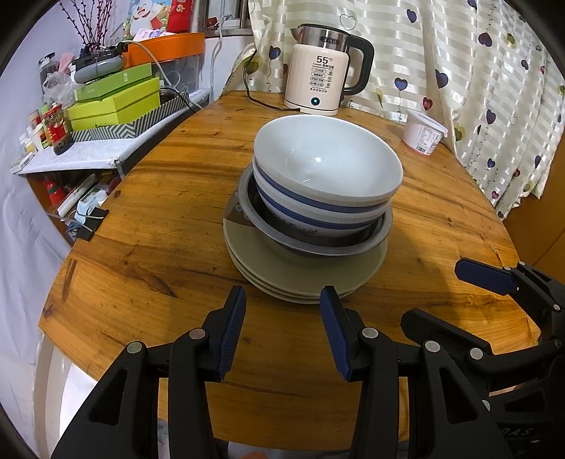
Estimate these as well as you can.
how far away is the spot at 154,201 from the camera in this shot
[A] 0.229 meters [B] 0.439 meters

[A] 0.229 meters

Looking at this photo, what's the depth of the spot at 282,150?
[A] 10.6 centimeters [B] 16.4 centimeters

[B] 16.4 centimeters

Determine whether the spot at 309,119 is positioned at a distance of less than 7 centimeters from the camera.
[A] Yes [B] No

[B] No

